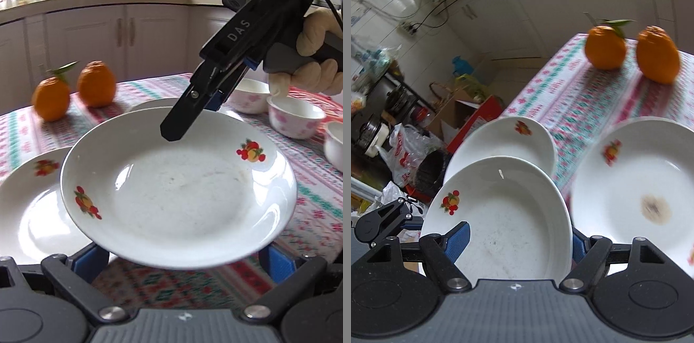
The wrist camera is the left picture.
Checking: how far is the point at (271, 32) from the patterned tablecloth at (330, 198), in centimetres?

22.3 cm.

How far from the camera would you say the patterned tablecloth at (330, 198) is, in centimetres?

27.4 cm.

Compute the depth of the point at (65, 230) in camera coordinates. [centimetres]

22.4 cm.

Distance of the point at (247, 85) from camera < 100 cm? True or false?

True.

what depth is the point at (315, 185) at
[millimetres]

295 mm.

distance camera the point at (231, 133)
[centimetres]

22.5 cm.

